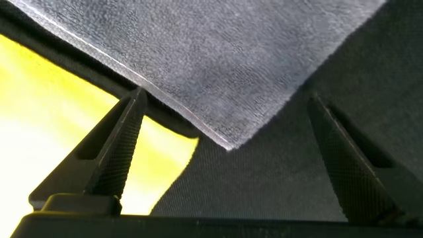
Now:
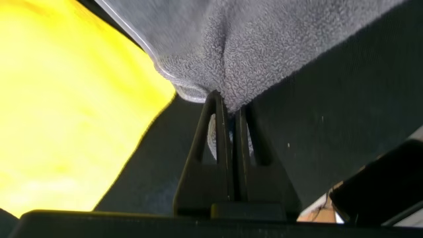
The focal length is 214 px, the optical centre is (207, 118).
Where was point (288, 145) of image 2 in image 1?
hidden
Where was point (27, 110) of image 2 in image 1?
out of view
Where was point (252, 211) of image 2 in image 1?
on the gripper
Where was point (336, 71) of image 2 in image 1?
out of view
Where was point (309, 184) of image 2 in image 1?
out of view
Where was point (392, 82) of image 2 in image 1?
out of view
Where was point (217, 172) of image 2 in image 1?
on the gripper
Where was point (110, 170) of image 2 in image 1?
out of view
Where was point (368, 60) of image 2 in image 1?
out of view
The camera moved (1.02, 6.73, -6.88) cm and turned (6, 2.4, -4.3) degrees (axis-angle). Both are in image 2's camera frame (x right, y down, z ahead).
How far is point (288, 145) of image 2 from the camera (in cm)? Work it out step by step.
In image 1: hidden, so can't triangulate
Estimated depth ≈ 22.0 cm
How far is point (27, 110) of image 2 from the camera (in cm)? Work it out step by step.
In image 1: out of view, so can't triangulate
Estimated depth ≈ 22.6 cm
